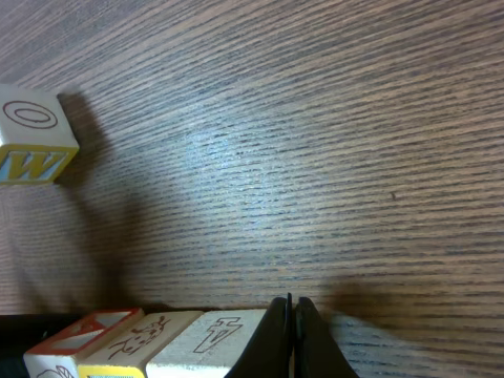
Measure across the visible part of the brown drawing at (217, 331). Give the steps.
True span ≈ 1.6 cm
Edges: (195, 348), (237, 317)
Span in pixels = √((237 − 195)² + (348 − 317)²) = 52 px
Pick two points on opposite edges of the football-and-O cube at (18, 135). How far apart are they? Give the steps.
True span ≈ 4.0 cm
Edges: (18, 88), (18, 183)
Span in pixels = 183 − 88 = 95 px
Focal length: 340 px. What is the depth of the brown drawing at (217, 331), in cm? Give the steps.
Distance from the camera = focal length × true span / span in pixels = 340 × 1.6 / 52 = 10.5 cm
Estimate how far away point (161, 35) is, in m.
0.13
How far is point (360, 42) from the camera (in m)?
0.10
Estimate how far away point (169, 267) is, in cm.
13.2
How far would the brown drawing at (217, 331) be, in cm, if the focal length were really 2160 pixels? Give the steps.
Distance from the camera = focal length × true span / span in pixels = 2160 × 1.6 / 52 = 66.5 cm
